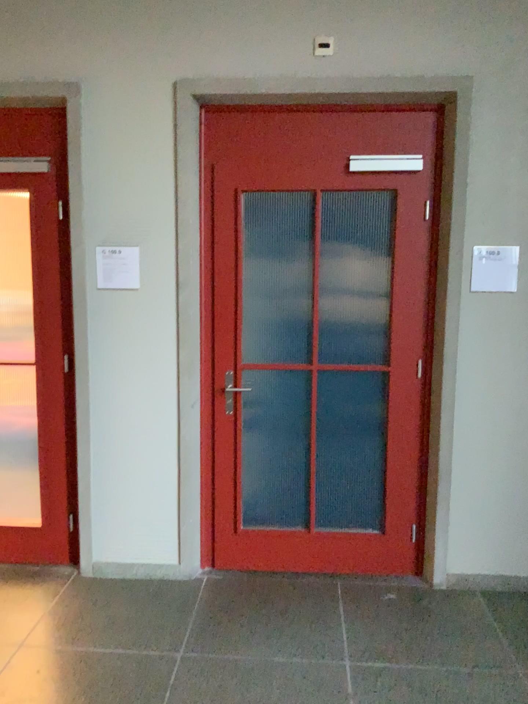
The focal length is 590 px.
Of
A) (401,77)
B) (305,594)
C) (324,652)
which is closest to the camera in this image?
(324,652)

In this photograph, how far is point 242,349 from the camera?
10.4 ft

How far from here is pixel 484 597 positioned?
2.88 meters

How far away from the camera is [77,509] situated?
10.1 ft

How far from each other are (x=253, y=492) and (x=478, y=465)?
3.77ft

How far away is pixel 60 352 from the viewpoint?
3047 mm

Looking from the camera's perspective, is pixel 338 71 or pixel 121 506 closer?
pixel 338 71

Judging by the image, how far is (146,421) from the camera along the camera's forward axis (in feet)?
9.78

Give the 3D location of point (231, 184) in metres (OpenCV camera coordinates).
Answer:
(-0.16, -0.79, 2.88)

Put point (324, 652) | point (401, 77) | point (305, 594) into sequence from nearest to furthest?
point (324, 652) < point (401, 77) < point (305, 594)

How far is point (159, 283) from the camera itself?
9.49ft

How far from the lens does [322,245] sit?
2926 millimetres

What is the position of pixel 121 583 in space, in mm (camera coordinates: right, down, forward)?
(-725, 1220, 2994)

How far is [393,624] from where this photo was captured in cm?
266

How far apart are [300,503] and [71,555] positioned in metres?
1.26

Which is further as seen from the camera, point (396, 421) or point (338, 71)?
point (396, 421)

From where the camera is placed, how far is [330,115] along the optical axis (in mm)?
2836

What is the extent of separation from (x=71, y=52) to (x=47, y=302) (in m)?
1.22

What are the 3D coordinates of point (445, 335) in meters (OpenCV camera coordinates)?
(0.89, -0.04, 2.85)

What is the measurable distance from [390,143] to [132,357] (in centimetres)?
165

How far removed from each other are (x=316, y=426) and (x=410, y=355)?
0.59 m

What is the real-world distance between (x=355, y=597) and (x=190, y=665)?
2.98ft

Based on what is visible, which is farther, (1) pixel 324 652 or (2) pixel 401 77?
(2) pixel 401 77
